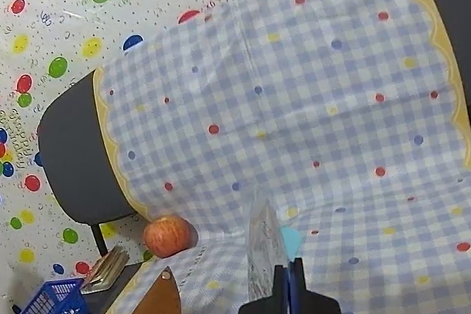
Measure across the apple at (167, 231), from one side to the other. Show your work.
Physical span ≈ 6.6 cm
Edges: (160, 217), (177, 253)
Span in the image = sqrt((177 - 160)^2 + (253 - 217)^2) = 40 px
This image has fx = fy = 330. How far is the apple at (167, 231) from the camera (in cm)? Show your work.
Distance = focal length * physical span / span in the image = 330 * 6.6 / 40 = 54.5 cm
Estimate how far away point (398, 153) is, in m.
0.47
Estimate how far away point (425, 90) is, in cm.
42.5
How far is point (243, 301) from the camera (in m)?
0.35
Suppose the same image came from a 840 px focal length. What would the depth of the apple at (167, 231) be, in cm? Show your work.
Distance = focal length * physical span / span in the image = 840 * 6.6 / 40 = 138.6 cm
